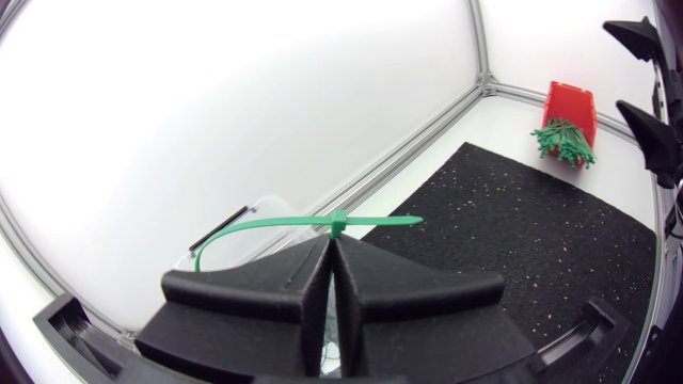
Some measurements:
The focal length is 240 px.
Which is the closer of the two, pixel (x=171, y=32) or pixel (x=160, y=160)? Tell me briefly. Pixel (x=171, y=32), it seems.
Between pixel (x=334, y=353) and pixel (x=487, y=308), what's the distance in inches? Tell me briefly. About 12.9in, straight-line.
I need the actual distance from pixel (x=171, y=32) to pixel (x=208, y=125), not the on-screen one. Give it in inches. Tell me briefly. Just about 6.6in.
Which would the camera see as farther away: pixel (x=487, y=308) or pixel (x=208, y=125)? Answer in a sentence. Pixel (x=208, y=125) is farther.
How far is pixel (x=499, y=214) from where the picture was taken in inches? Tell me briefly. About 13.9in from the camera.
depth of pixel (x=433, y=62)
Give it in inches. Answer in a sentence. The depth is 22.5in.
